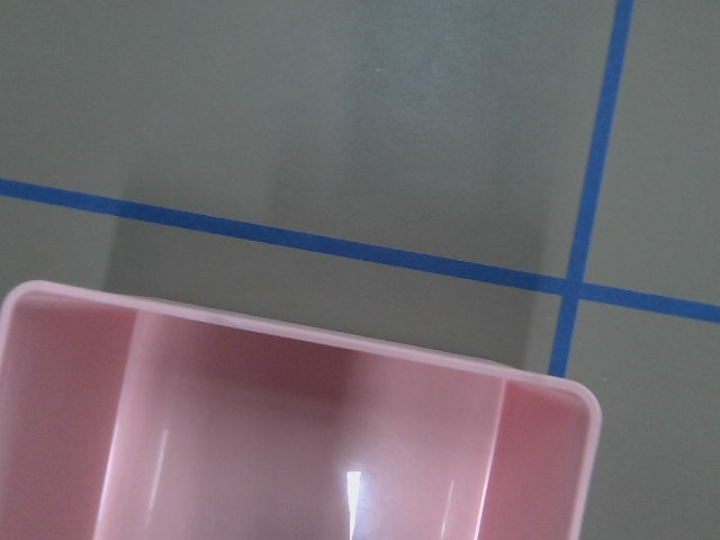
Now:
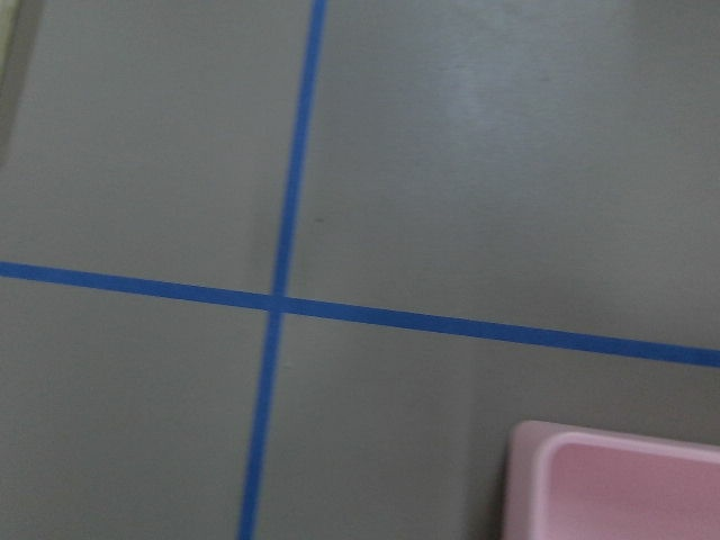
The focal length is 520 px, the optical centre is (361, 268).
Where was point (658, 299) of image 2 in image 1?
[304, 188]
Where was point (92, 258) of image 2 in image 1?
out of view
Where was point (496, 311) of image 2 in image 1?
[145, 191]
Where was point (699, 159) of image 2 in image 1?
[361, 47]
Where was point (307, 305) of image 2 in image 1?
out of view
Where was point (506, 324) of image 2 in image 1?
[154, 205]
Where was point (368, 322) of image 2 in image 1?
[16, 196]
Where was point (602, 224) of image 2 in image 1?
[258, 109]
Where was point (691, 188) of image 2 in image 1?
[349, 77]
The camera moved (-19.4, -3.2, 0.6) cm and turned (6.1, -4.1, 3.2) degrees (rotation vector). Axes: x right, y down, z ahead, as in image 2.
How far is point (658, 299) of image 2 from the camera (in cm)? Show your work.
Same point in image 1: (304, 188)
Lens distortion: small
Corrected for the turn = (304, 188) rotated by (-6.1, 4.1, -3.2) degrees = (339, 246)
Parallax in x = 339 - 658 = -319 px
Pixels from centre = 339 - 361 = -22 px
Depth = (focal length * move right - pixels from centre * move ahead) / parallax = (520 * (-19.4) - (-22) * 0.6) / (-319) = (-10088 - (-13.2)) / (-319) = -10074.8 / (-319) = 31.6 cm
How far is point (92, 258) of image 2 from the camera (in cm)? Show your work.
Same point in image 1: out of view, so can't triangulate
Depth ≈ 35.2 cm
